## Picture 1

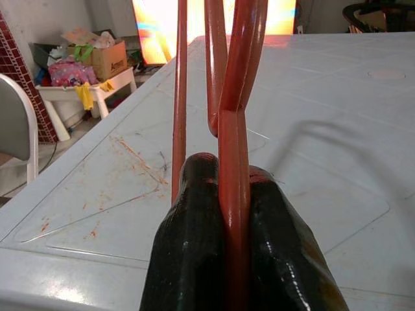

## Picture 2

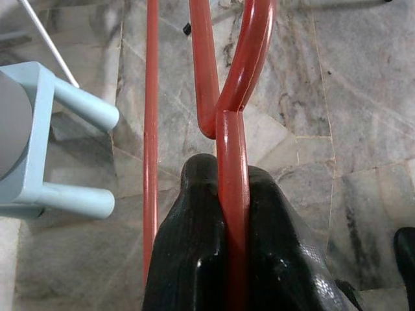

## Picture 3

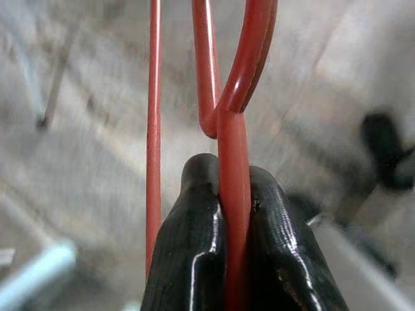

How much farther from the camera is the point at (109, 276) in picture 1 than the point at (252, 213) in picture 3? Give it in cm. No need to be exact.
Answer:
8 cm
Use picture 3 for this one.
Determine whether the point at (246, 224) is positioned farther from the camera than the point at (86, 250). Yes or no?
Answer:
no
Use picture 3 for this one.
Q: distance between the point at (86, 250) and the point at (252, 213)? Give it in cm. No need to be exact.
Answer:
79 cm
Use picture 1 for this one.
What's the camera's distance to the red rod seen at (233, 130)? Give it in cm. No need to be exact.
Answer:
7 cm
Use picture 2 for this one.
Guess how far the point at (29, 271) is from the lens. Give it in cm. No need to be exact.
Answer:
76 cm
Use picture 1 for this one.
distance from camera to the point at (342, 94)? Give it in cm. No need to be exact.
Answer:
35 cm
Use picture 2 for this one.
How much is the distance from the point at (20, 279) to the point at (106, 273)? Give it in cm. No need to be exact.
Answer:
28 cm
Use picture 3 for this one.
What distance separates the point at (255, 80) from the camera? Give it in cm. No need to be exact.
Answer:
6 cm
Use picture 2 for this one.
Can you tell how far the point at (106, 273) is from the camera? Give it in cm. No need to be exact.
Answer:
70 cm
